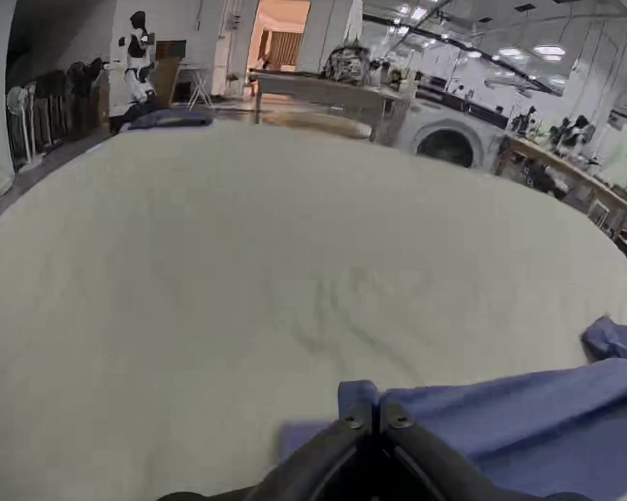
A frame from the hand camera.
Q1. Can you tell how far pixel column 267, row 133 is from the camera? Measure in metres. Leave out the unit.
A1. 0.838

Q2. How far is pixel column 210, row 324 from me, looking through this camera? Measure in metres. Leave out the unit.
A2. 0.261

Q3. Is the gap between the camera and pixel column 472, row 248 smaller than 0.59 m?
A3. Yes.

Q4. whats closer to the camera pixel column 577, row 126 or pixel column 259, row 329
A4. pixel column 259, row 329

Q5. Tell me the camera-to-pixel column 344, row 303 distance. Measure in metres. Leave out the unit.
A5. 0.303

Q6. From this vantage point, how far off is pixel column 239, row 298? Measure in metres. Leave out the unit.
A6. 0.293

